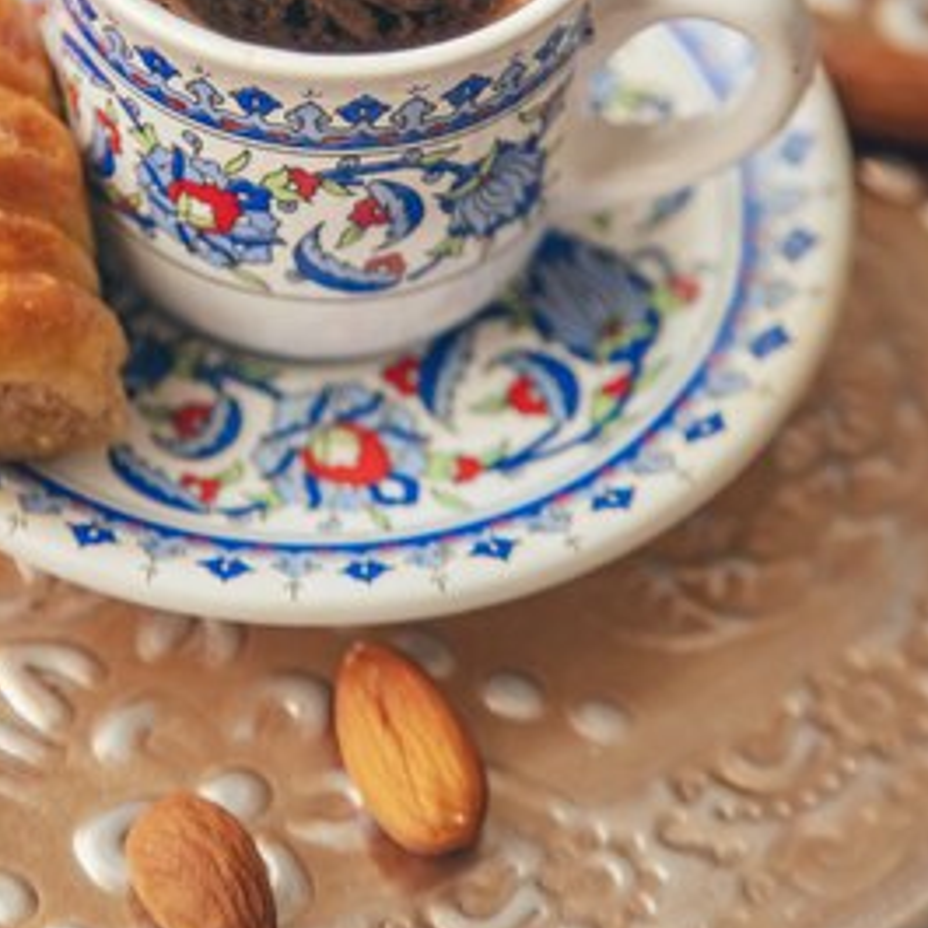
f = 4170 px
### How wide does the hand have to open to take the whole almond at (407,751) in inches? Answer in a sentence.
I'd say 0.5 inches.

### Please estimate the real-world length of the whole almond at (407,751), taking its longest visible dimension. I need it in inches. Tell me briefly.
0.9 inches.

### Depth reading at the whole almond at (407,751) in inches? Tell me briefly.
Depth: 16.7 inches.

